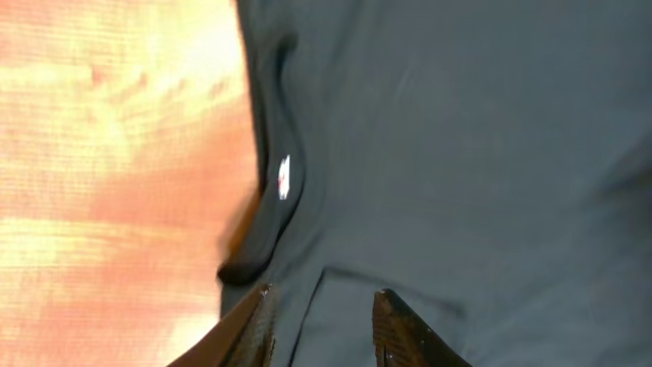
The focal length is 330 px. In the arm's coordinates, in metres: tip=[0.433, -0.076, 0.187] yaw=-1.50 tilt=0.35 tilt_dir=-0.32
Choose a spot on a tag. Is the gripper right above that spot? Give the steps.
Tag: at (283, 175)
Where the gripper would land: (294, 194)
Error right in the image ≈ -0.010 m
Error up in the image ≈ 0.017 m
Image right, in the arm's axes = (cos(yaw), sin(yaw)) = (cos(-1.50), sin(-1.50)) = (0.071, -0.997)
Image up, in the arm's axes = (-sin(yaw), cos(yaw)) = (0.997, 0.071)
Move = error right * image right + error up * image up = -0.010 * (0.071, -0.997) + 0.017 * (0.997, 0.071) = (0.016, 0.011) m
Target = tip + move = (0.433, -0.076) + (0.016, 0.011) = (0.449, -0.065) m
Length of the move = sqrt(0.016^2 + 0.011^2) = 0.019 m
Lined up (within 0.02 m)? 0.019 < 0.02, so yes
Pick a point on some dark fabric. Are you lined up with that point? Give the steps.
Dark fabric: at (459, 153)
Where the gripper would land: (294, 194)
Error right in the image ≈ 0.147 m
Error up in the image ≈ 0.037 m
Image right, in the arm's axes = (cos(yaw), sin(yaw)) = (cos(-1.50), sin(-1.50)) = (0.071, -0.997)
Image up, in the arm's axes = (-sin(yaw), cos(yaw)) = (0.997, 0.071)
Move = error right * image right + error up * image up = 0.147 * (0.071, -0.997) + 0.037 * (0.997, 0.071) = (0.047, -0.144) m
Target = tip + move = (0.433, -0.076) + (0.047, -0.144) = (0.480, -0.220) m
Length of the move = sqrt(0.047^2 + (-0.144)^2) = 0.151 m
Lined up (within 0.02 m)? 0.151 >= 0.02, so no
